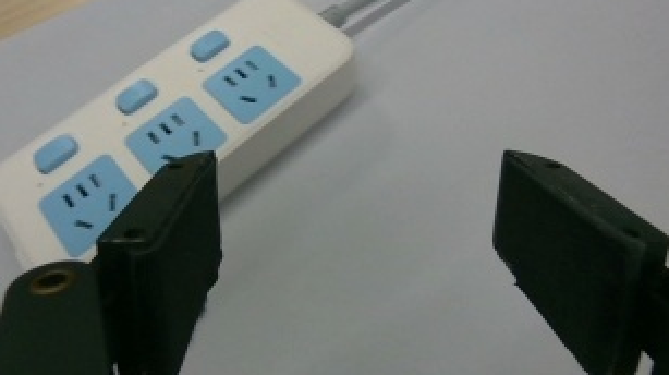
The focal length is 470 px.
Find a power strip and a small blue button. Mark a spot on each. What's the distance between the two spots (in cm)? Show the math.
Power strip: pixel (232, 92), depth ~ 21.3 cm
Small blue button: pixel (62, 147), depth ~ 20.6 cm
Gap across the image ~ 7.8 cm
Depth gap = 21.3 - 20.6 = 0.7 cm
Straight-line distance = sqrt(gap across the image**2 + depth gap**2) = sqrt(7.8**2 + 0.7**2) = 7.8 cm
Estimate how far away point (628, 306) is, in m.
0.068
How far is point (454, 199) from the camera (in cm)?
20.9
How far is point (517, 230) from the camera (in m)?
0.092
